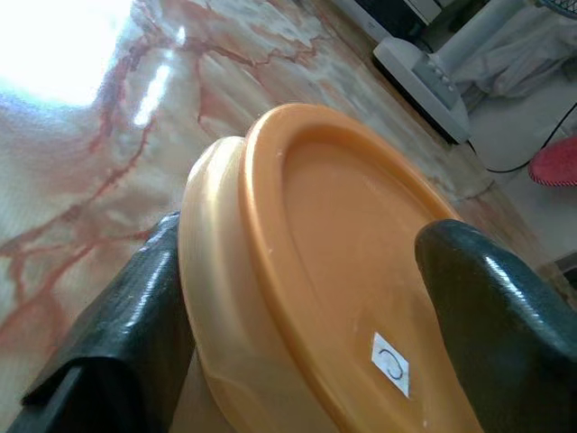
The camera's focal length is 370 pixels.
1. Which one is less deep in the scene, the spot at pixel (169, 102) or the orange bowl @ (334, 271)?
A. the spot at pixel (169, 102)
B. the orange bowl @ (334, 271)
B.
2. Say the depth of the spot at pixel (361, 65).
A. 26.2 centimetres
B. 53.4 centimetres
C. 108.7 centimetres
B.
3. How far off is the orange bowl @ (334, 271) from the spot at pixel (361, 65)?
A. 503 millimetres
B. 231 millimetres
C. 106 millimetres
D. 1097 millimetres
A.
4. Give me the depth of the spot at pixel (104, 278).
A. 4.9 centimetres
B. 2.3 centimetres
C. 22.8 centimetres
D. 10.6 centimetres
D.
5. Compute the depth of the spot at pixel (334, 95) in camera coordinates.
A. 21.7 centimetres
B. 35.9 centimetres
B.
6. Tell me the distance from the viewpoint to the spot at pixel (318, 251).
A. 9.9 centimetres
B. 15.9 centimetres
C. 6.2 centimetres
A.
